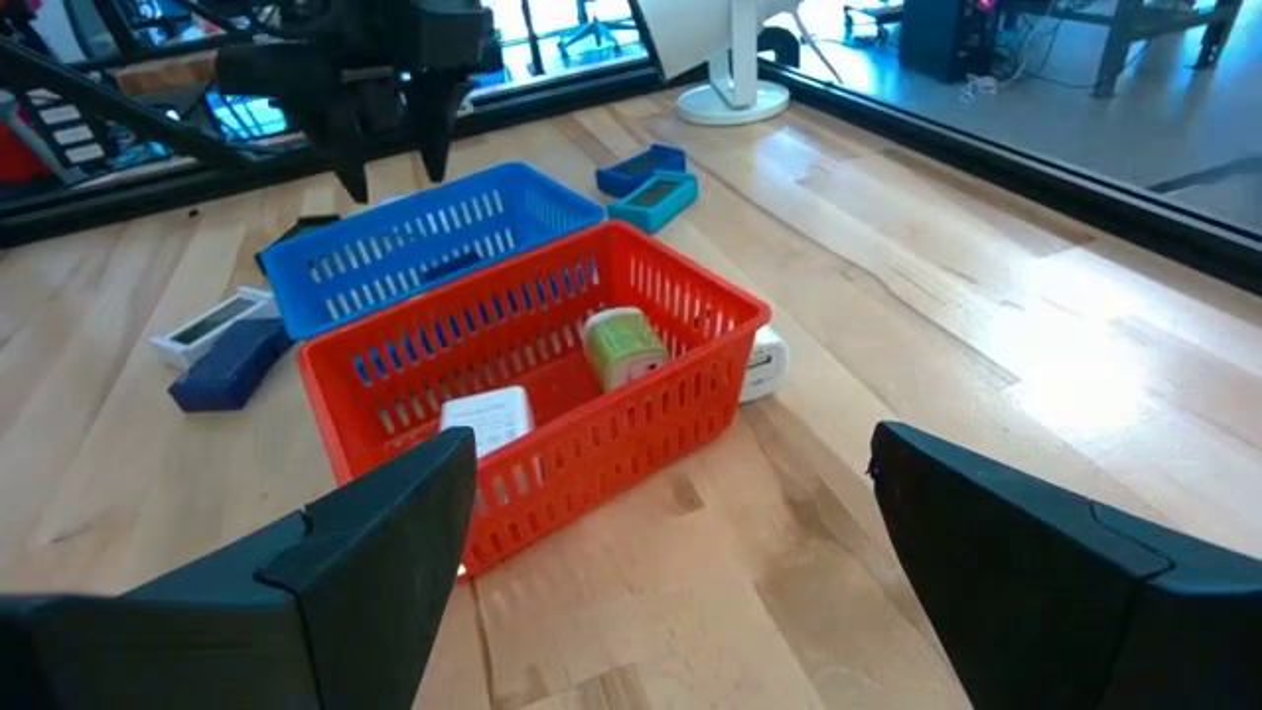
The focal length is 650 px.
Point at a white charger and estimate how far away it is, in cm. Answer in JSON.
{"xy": [770, 355], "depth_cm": 27.1}
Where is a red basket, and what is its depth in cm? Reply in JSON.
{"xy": [480, 336], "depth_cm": 29.7}
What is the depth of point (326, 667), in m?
0.063
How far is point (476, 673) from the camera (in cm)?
20.1
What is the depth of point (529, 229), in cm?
39.3
